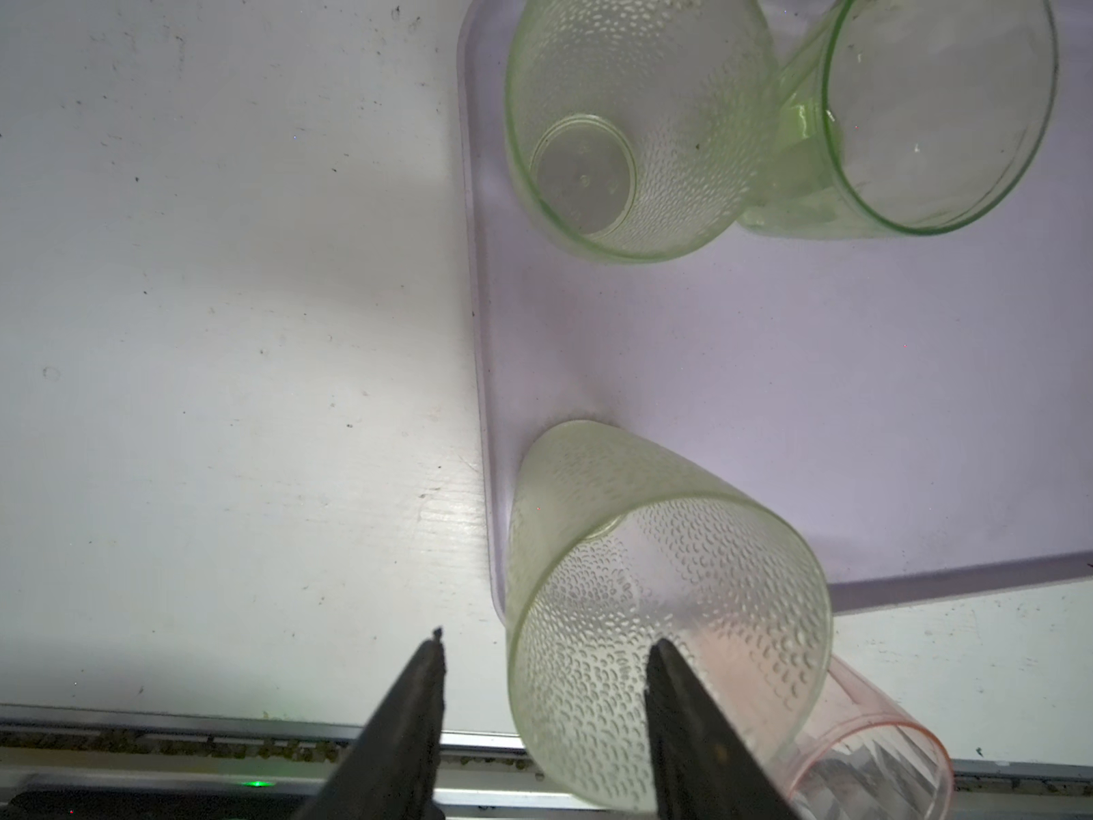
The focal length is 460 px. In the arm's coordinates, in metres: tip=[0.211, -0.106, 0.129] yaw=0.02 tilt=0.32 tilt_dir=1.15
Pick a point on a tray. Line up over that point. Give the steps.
Tray: at (949, 394)
Going straight down, the gripper lands at: (533, 635)
Offset right in the picture ≈ 0.226 m
Offset up in the picture ≈ 0.027 m
Picture right, in the arm's axes = (cos(yaw), sin(yaw)) = (cos(0.02), sin(0.02)) = (1.000, 0.020)
Picture up, in the arm's axes = (-sin(yaw), cos(yaw)) = (-0.020, 1.000)
Move = offset right × picture right + offset up × picture up = 0.226 × (1.000, 0.020) + 0.027 × (-0.020, 1.000) = (0.225, 0.032) m
Target = tip + move = (0.211, -0.106) + (0.225, 0.032) = (0.436, -0.074) m
Length of the move = √(0.225² + 0.032²) = 0.227 m
Lined up before the move (within 0.02 m)? 0.227 ≥ 0.02, so no
